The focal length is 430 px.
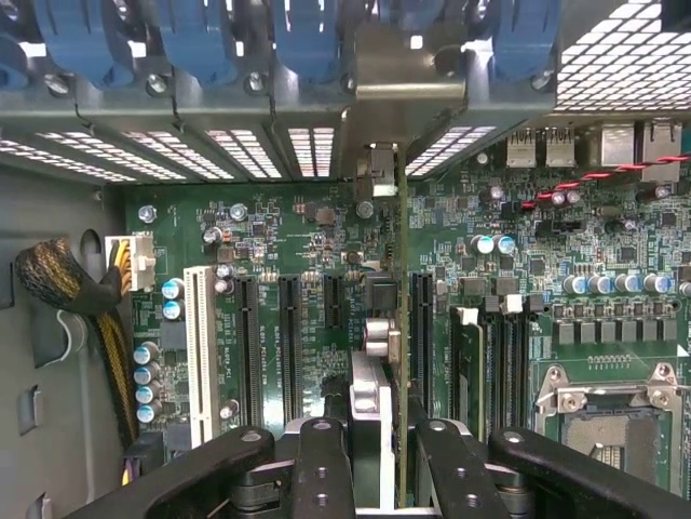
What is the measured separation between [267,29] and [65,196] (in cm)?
12.1

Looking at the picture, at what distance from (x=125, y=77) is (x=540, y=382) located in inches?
8.27

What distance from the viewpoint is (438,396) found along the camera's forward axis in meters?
0.206

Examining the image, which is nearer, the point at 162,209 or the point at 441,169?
the point at 441,169

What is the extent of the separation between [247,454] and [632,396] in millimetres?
200

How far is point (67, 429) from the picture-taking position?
160 millimetres

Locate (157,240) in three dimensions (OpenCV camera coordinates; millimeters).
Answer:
(-87, -11, 196)

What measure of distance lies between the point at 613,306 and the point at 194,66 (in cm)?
21.4

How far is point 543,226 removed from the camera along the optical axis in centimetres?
19.8

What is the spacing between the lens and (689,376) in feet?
0.695

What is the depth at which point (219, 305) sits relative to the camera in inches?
7.81

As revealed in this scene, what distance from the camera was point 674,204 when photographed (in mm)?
207

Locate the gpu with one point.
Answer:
(401, 325)

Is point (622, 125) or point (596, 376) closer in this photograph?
point (622, 125)

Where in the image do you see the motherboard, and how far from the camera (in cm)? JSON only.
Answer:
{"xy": [302, 238], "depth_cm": 20.0}

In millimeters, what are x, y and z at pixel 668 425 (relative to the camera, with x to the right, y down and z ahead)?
(164, 81, 212)

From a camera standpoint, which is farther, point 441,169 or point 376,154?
point 441,169

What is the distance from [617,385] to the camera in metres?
0.207

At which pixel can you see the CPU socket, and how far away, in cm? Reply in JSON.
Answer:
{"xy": [615, 416], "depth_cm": 20.9}

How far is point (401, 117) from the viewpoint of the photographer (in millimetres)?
99
